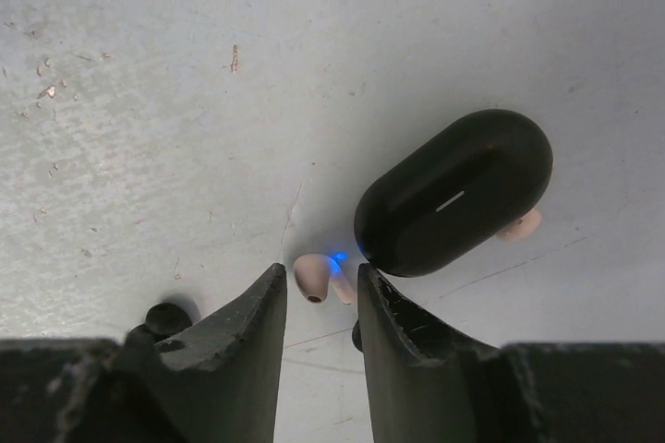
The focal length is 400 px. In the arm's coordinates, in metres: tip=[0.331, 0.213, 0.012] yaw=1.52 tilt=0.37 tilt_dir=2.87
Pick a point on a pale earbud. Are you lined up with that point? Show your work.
Pale earbud: at (317, 269)
Spot straight below the gripper: (320, 269)
Error right in the picture ≈ -0.001 m
Error up in the picture ≈ 0.001 m
Picture right, in the arm's axes = (cos(yaw), sin(yaw)) = (cos(1.52), sin(1.52)) = (0.051, 0.999)
Picture up, in the arm's axes = (-sin(yaw), cos(yaw)) = (-0.999, 0.051)
Move = error right · picture right + error up · picture up = -0.001 · (0.051, 0.999) + 0.001 · (-0.999, 0.051) = (-0.001, -0.001) m
Target = tip + move = (0.331, 0.213) + (-0.001, -0.001) = (0.330, 0.212) m
Length of the move = √((-0.001)² + (-0.001)²) = 0.001 m
Lined up (within 0.02 m)? 0.001 < 0.02, so yes
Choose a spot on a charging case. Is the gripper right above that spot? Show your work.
Charging case: at (466, 185)
Spot straight below the gripper: (320, 269)
Error right in the picture ≈ 0.043 m
Error up in the picture ≈ 0.040 m
Picture right, in the arm's axes = (cos(yaw), sin(yaw)) = (cos(1.52), sin(1.52)) = (0.051, 0.999)
Picture up, in the arm's axes = (-sin(yaw), cos(yaw)) = (-0.999, 0.051)
Move = error right · picture right + error up · picture up = 0.043 · (0.051, 0.999) + 0.040 · (-0.999, 0.051) = (-0.038, 0.045) m
Target = tip + move = (0.331, 0.213) + (-0.038, 0.045) = (0.293, 0.258) m
Length of the move = √((-0.038)² + 0.045²) = 0.059 m
Lined up (within 0.02 m)? 0.059 ≥ 0.02, so no
